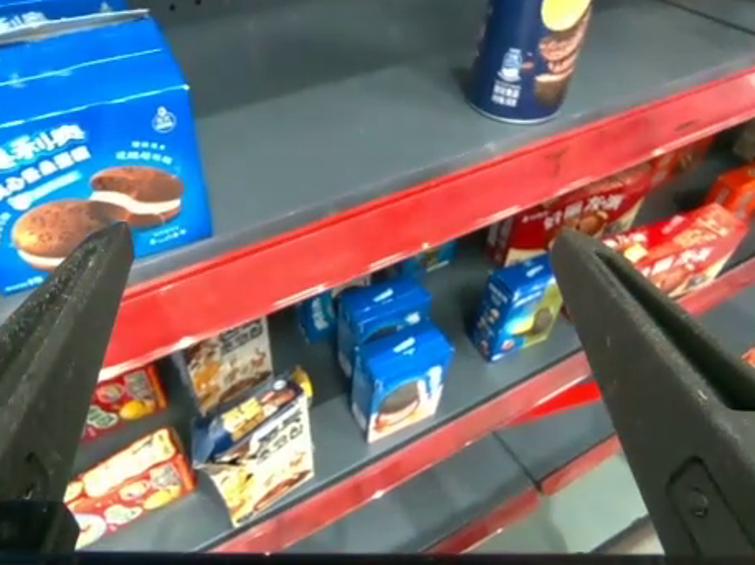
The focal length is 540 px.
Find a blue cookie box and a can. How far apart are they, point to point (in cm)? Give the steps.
Blue cookie box: pixel (382, 308), depth ≈ 61.4 cm
Can: pixel (536, 27), depth ≈ 31.7 cm
Gap in the image plane ≈ 19.0 cm
Depth gap = 61.4 − 31.7 = 29.7 cm
Straight-line distance = √(gap in the image plane² + depth gap²) = √(19.0² + 29.7²) = 35.3 cm
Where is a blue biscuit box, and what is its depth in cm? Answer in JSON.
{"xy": [521, 303], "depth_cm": 64.3}
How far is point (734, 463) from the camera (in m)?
0.071
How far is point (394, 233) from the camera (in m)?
0.322
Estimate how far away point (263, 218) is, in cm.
29.4
